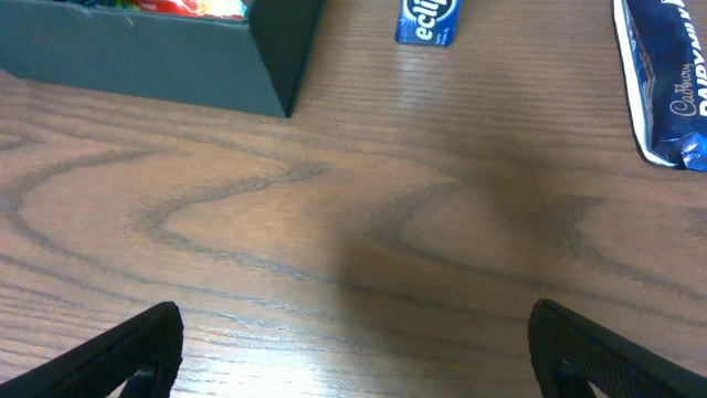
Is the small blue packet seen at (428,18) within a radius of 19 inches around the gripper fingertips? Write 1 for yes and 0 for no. 1
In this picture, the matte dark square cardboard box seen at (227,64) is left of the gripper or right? left
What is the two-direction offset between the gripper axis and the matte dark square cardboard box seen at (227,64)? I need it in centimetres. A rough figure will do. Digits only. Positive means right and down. [-7, -6]
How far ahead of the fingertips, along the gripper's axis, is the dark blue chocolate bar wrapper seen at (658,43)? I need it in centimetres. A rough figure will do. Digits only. 16
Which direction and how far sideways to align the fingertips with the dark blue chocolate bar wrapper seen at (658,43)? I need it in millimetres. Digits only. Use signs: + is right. 183
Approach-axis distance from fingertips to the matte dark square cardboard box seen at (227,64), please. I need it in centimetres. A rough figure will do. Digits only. 13
